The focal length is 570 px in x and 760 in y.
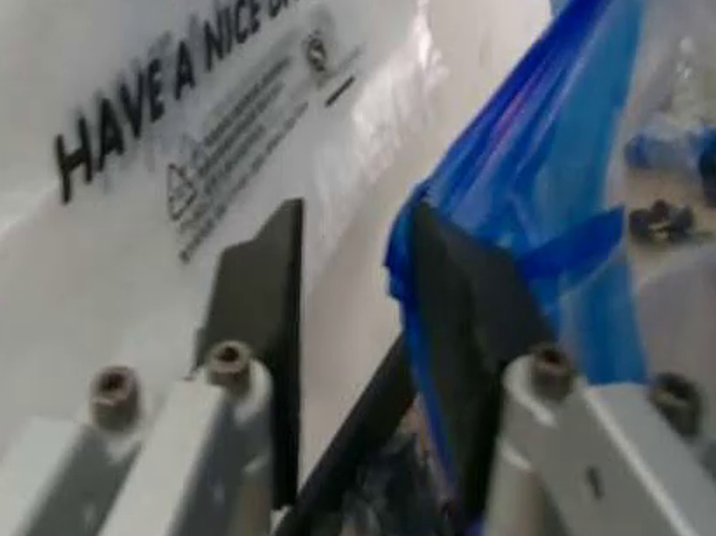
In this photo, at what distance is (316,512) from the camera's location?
1.377 ft

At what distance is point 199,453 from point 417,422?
433mm

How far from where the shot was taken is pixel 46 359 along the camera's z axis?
0.524 ft

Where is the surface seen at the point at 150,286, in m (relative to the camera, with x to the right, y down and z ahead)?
(-0.075, 0.005, 0.200)

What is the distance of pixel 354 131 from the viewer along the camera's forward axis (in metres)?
0.336

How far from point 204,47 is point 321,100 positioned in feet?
0.299

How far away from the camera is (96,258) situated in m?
0.180

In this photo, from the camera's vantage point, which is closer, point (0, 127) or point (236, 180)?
point (0, 127)

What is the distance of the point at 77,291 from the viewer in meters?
0.172

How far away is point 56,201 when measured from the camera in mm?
167

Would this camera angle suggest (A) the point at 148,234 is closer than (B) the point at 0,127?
No

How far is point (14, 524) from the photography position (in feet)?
0.212

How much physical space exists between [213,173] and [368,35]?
0.151 meters

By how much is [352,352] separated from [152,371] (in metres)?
0.247

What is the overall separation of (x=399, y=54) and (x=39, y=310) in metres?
0.266

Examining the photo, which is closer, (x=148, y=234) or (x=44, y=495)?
(x=44, y=495)

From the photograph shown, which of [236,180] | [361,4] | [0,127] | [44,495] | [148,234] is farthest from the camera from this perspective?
[361,4]

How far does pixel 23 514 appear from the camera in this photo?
0.065 metres

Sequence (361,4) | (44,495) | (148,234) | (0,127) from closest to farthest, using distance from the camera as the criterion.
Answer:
(44,495) → (0,127) → (148,234) → (361,4)

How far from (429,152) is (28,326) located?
0.383 meters

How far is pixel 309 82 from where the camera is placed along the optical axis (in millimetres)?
311

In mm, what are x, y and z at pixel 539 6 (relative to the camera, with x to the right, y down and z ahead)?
(202, -221, 651)

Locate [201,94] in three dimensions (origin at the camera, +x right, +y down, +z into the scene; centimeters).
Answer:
(-6.6, -5.5, 23.5)
